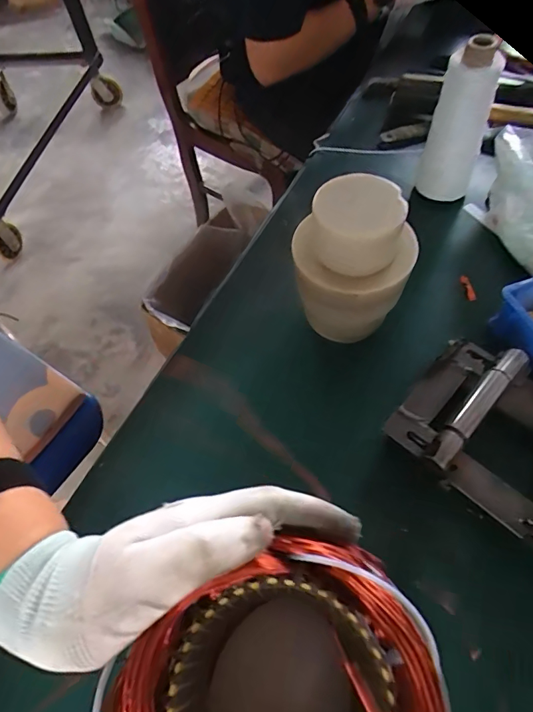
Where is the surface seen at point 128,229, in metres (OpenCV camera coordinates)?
(-0.514, -0.470, 1.647)

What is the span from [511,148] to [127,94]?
2161mm

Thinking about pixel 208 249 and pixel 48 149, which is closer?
pixel 208 249

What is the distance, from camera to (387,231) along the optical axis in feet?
1.156

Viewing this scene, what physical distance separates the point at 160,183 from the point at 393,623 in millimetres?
1789

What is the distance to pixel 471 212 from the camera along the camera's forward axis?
0.546 m

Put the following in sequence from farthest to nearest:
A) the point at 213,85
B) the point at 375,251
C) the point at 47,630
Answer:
the point at 213,85 > the point at 375,251 > the point at 47,630

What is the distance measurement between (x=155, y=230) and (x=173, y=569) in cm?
154.0

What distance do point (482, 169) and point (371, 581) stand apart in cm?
56.7

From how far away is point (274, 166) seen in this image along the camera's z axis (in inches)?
41.56

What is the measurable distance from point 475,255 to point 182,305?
0.736 m

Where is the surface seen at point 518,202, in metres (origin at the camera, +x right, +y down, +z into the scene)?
(0.277, -0.169, 0.487)

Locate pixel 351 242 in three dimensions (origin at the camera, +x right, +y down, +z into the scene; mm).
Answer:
(71, -94, 366)

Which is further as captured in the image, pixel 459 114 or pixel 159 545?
pixel 459 114

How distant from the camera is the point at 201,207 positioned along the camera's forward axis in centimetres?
148.3

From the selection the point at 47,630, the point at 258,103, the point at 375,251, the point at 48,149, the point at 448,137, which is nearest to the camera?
the point at 47,630

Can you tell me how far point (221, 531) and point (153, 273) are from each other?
1.371 metres

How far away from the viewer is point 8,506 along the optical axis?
0.745 feet

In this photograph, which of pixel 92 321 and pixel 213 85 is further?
pixel 92 321

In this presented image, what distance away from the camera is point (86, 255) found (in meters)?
1.604

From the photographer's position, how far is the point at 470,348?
1.380ft

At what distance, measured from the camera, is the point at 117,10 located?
2.099 m

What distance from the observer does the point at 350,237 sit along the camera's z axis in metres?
0.364
